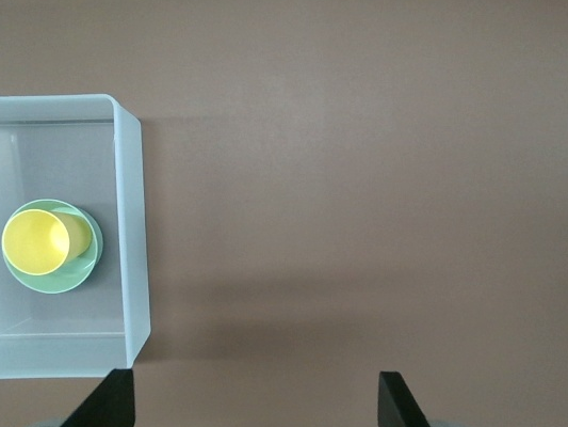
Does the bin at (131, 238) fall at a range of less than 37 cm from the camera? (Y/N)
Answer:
N
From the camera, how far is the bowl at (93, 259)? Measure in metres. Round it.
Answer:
Depth: 0.53 m.
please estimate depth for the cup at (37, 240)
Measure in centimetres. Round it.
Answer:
Looks like 48 cm.
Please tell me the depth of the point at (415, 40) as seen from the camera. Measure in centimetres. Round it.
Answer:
Roughly 54 cm from the viewpoint.
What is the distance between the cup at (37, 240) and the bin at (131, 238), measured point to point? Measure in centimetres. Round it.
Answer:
Somewhere around 11 cm.
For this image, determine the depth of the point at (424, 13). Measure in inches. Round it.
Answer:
21 in or so.
